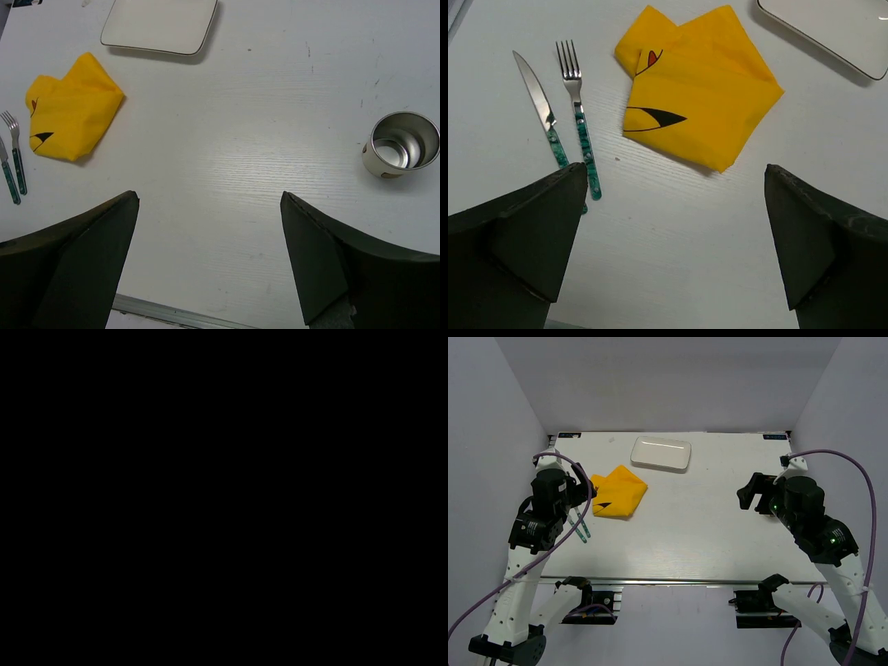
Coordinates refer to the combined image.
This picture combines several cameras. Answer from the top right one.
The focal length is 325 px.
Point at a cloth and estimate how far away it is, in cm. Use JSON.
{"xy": [696, 90], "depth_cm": 43.9}
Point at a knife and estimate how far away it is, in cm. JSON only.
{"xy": [536, 105], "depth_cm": 42.1}
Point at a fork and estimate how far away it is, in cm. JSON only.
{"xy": [579, 119], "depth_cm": 42.3}
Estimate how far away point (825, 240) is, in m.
0.083
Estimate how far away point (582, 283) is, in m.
0.396
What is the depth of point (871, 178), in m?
0.517
